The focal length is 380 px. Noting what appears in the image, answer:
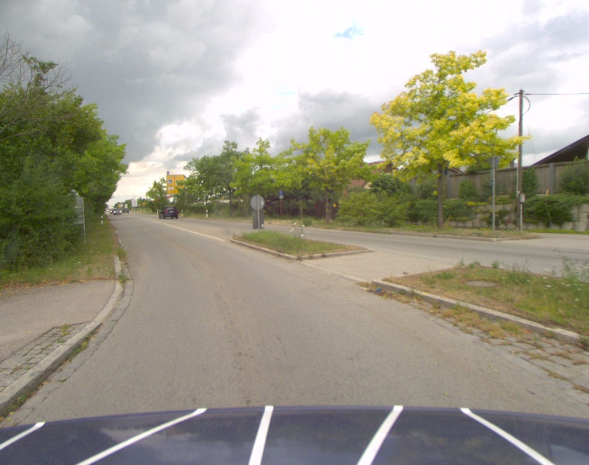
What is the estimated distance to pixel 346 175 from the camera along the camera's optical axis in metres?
22.9

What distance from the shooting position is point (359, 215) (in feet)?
69.2

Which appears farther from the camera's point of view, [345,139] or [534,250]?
[345,139]

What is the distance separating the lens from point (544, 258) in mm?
9718

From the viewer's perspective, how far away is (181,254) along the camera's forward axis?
41.5ft

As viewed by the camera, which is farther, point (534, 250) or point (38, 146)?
point (534, 250)

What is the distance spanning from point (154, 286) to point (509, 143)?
12.6 meters

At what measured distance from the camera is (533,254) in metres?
10.3

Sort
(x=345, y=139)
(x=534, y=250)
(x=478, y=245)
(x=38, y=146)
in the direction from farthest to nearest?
(x=345, y=139) → (x=478, y=245) → (x=534, y=250) → (x=38, y=146)

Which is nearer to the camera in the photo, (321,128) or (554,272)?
(554,272)

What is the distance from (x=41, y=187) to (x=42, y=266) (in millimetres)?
2120

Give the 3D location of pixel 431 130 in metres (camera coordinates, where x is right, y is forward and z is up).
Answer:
(5.64, 16.21, 4.26)

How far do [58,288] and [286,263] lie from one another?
5191 millimetres

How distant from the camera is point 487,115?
1506 cm

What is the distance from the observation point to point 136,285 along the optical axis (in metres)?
7.87

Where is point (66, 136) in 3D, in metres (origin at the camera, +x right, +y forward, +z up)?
(-6.59, 10.47, 2.77)

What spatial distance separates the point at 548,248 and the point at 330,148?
500 inches

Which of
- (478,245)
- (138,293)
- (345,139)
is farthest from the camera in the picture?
(345,139)

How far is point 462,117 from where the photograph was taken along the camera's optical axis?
1495 cm

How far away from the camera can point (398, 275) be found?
317 inches

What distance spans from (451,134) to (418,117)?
2.89 metres

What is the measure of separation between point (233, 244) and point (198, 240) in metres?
3.31

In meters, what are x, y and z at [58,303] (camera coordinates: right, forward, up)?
(-4.17, 6.50, -1.23)
